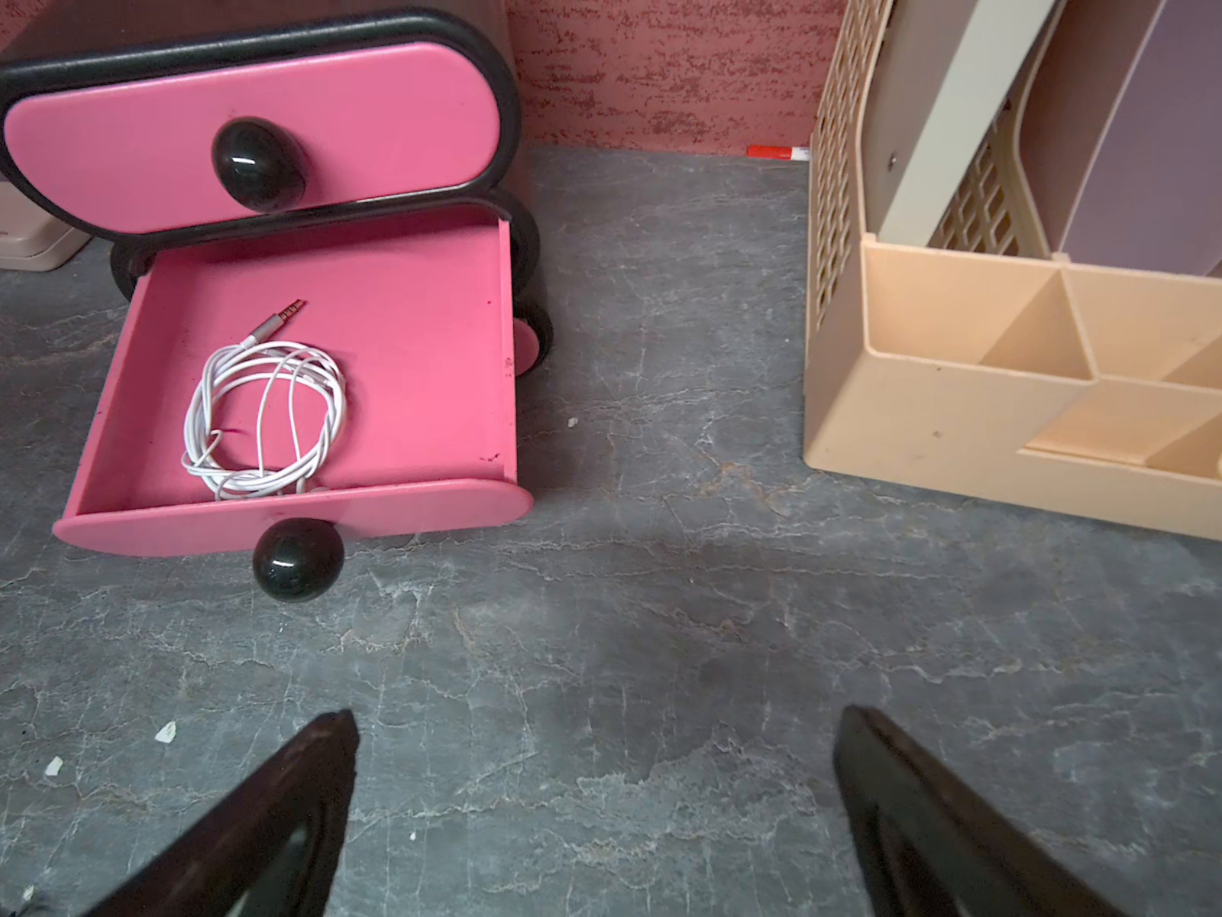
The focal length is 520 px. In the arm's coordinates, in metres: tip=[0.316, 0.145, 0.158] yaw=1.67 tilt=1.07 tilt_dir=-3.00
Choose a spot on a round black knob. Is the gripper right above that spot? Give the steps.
Round black knob: pixel (300, 549)
Spot straight below the gripper: (615, 791)
Offset right in the image ≈ -0.110 m
Offset up in the image ≈ 0.064 m
Image right, in the arm's axes = (cos(yaw), sin(yaw)) = (cos(1.67), sin(1.67)) = (-0.099, 0.995)
Image up, in the arm's axes = (-sin(yaw), cos(yaw)) = (-0.995, -0.099)
Move = offset right × image right + offset up × image up = -0.110 × (-0.099, 0.995) + 0.064 × (-0.995, -0.099) = (-0.053, -0.116) m
New position = tip + move = (0.316, 0.145) + (-0.053, -0.116) = (0.263, 0.029) m
Length of the move = √((-0.053)² + (-0.116)²) = 0.128 m
Lined up (within 0.02 m)? 0.128 ≥ 0.02, so no
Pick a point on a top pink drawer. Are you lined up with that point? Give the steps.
Top pink drawer: pixel (392, 119)
Spot straight below the gripper: (615, 791)
Offset right in the image ≈ -0.077 m
Offset up in the image ≈ 0.197 m
Image right, in the arm's axes = (cos(yaw), sin(yaw)) = (cos(1.67), sin(1.67)) = (-0.099, 0.995)
Image up, in the arm's axes = (-sin(yaw), cos(yaw)) = (-0.995, -0.099)
Move = offset right × image right + offset up × image up = -0.077 × (-0.099, 0.995) + 0.197 × (-0.995, -0.099) = (-0.188, -0.096) m
New position = tip + move = (0.316, 0.145) + (-0.188, -0.096) = (0.128, 0.049) m
Length of the move = √((-0.188)² + (-0.096)²) = 0.211 m
Lined up (within 0.02 m)? 0.211 ≥ 0.02, so no
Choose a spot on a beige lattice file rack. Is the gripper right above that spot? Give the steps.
Beige lattice file rack: pixel (1064, 377)
Spot straight below the gripper: (615, 791)
Offset right in the image ≈ 0.178 m
Offset up in the image ≈ 0.122 m
Image right, in the arm's axes = (cos(yaw), sin(yaw)) = (cos(1.67), sin(1.67)) = (-0.099, 0.995)
Image up, in the arm's axes = (-sin(yaw), cos(yaw)) = (-0.995, -0.099)
Move = offset right × image right + offset up × image up = 0.178 × (-0.099, 0.995) + 0.122 × (-0.995, -0.099) = (-0.139, 0.165) m
New position = tip + move = (0.316, 0.145) + (-0.139, 0.165) = (0.177, 0.310) m
Length of the move = √((-0.139)² + 0.165²) = 0.216 m
Lined up (within 0.02 m)? 0.216 ≥ 0.02, so no
